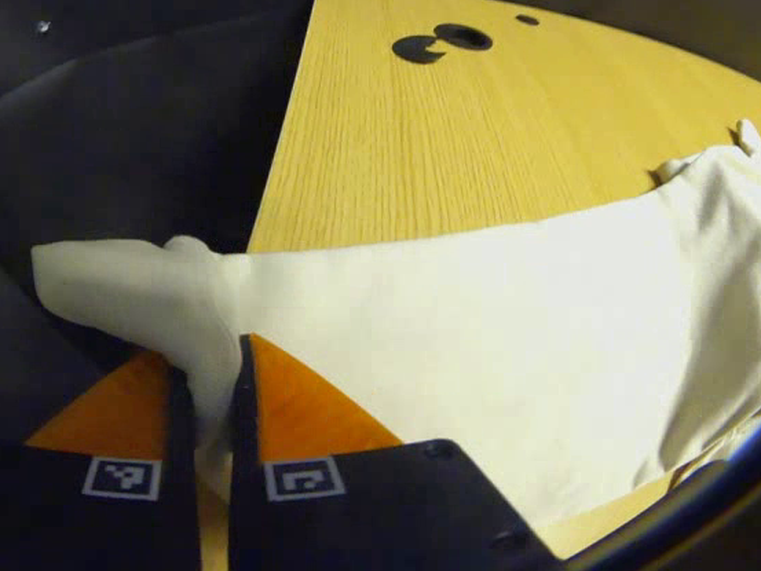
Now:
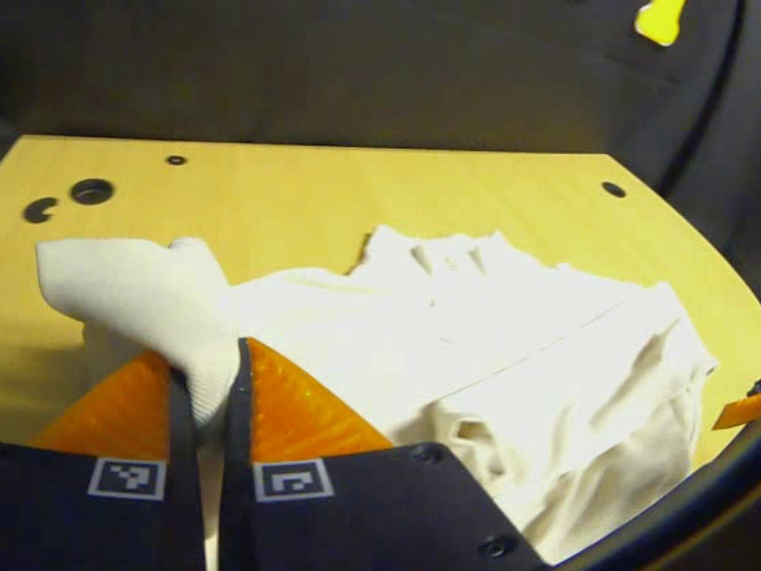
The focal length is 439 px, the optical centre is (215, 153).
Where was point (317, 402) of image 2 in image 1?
on the gripper
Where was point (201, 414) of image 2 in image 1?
on the gripper
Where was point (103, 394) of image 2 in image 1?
on the gripper
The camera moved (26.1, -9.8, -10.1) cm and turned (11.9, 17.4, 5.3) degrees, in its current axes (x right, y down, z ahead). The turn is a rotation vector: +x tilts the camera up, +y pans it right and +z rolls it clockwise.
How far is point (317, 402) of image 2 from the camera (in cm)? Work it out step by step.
In image 1: it moves with the camera, so can't triangulate
Estimated depth ≈ 9.6 cm
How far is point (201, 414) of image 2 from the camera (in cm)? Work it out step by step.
In image 1: it moves with the camera, so can't triangulate
Estimated depth ≈ 9.7 cm
